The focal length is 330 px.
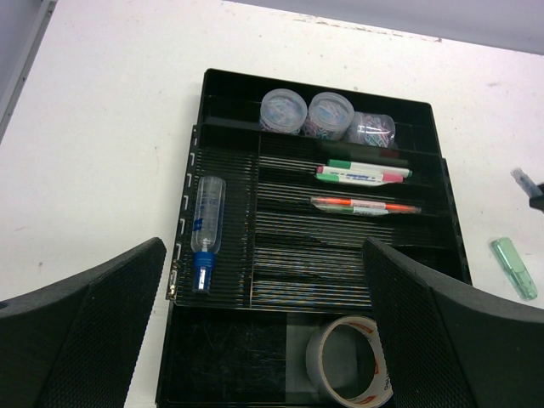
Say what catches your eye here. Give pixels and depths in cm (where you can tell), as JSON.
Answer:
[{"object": "thin orange-and-green pen", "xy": [366, 204], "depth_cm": 43.2}, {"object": "clear blue-capped tube", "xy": [205, 224]}]

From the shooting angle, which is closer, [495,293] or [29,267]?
[29,267]

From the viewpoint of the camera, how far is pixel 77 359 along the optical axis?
8.6 cm

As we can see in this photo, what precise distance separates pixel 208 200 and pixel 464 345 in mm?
331

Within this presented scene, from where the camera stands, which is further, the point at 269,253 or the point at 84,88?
the point at 84,88

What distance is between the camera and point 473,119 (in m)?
0.55

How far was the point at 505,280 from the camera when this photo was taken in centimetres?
43.9

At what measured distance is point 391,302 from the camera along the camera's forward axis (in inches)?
4.49

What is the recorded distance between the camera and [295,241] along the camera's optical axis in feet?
1.32

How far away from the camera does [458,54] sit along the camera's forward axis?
617mm

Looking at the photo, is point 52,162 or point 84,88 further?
point 84,88

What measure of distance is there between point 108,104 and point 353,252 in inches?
14.73

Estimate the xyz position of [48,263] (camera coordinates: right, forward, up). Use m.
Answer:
(-0.243, 0.347, -0.060)

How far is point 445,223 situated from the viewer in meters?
0.41

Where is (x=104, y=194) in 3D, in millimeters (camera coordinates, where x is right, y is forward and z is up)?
(-204, 388, 15)

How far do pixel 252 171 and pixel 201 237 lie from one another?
116mm

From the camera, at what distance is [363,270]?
402 mm
